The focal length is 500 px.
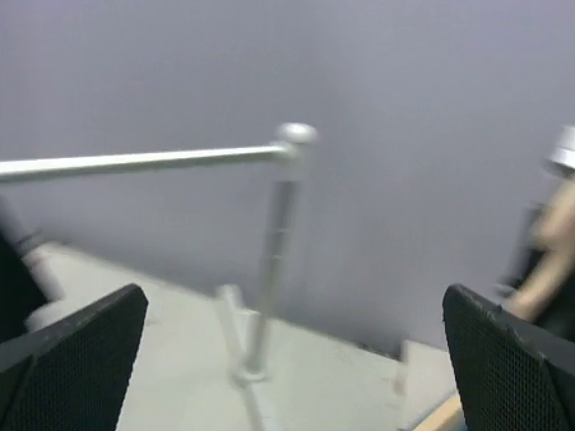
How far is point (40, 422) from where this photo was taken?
94 millimetres

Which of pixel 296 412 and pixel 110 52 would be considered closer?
pixel 296 412

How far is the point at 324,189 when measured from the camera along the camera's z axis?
820 mm

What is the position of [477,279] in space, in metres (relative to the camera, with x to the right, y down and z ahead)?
(0.308, 0.104, 0.785)

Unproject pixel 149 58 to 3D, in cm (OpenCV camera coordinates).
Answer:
(-22.4, -25.7, 83.6)

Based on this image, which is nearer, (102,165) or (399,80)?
(102,165)

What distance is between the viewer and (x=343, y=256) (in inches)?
33.99

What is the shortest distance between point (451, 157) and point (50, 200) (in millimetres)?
678

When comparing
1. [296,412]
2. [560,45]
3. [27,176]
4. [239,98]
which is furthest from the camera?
[239,98]

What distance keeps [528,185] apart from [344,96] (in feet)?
0.971

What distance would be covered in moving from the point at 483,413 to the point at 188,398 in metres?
0.698

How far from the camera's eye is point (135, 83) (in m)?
0.867

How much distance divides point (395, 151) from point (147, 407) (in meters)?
0.525

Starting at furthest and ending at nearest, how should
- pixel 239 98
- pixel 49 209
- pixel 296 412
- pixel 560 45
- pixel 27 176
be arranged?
1. pixel 49 209
2. pixel 239 98
3. pixel 296 412
4. pixel 560 45
5. pixel 27 176

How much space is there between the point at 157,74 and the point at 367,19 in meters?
0.363

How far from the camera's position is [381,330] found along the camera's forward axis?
0.899m

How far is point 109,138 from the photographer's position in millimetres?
938

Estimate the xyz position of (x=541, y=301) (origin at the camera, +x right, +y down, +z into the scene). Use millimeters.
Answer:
(172, 58, 323)

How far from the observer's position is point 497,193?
71.5cm

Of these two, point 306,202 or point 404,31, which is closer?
point 404,31

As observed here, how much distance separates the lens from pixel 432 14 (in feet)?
2.140

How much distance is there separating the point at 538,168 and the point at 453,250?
0.592ft

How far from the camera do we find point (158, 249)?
1018mm
